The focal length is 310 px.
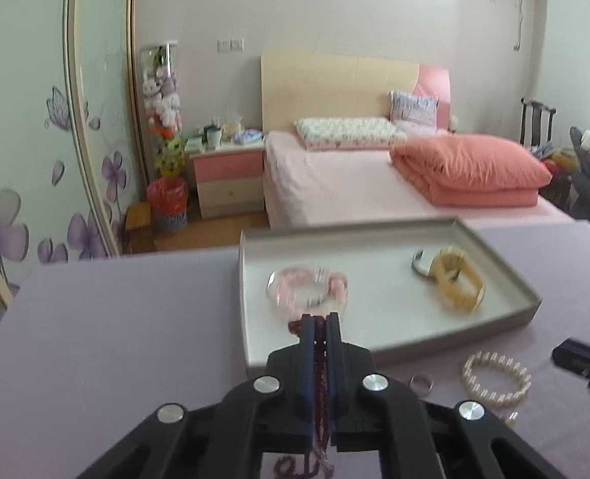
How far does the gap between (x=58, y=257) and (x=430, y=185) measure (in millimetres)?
1565

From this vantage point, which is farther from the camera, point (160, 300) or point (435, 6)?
point (435, 6)

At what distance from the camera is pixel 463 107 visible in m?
2.26

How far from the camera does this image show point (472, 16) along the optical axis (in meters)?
1.81

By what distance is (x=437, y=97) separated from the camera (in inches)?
82.33

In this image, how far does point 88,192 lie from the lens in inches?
48.24

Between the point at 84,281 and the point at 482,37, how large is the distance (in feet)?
10.08

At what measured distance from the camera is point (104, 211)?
4.366ft

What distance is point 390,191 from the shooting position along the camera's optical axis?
1319mm

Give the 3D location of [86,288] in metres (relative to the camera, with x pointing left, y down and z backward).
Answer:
(0.286, 0.064, -0.351)

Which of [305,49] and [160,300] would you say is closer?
[160,300]

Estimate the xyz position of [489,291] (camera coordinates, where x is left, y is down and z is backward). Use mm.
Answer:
(-247, 65, -337)

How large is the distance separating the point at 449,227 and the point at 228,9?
203.9 cm

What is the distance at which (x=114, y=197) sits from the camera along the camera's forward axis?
4.893ft

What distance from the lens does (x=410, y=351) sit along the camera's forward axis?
9.85 inches

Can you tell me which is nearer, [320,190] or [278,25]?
[320,190]

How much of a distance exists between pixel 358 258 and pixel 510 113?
10.126 feet

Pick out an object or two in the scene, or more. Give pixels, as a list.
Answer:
- dark red cord necklace (318, 372)
